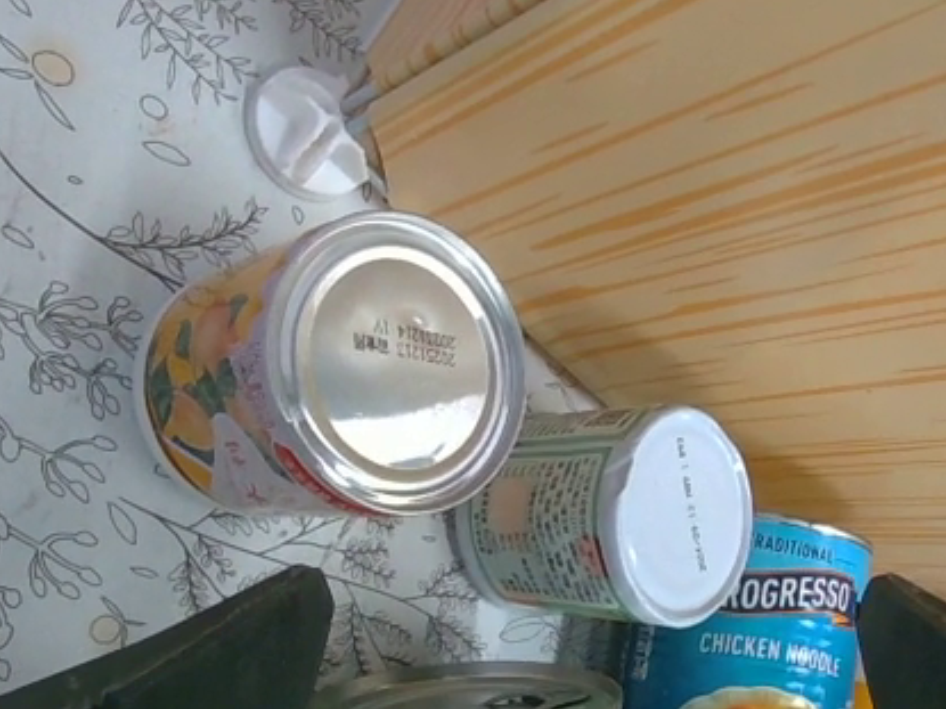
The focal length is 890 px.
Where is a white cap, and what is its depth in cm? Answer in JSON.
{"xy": [304, 147], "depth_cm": 23.6}
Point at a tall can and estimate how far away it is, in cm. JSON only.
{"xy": [739, 701], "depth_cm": 28.1}
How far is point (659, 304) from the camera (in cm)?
25.9
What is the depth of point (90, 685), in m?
0.094
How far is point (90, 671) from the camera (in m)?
0.099
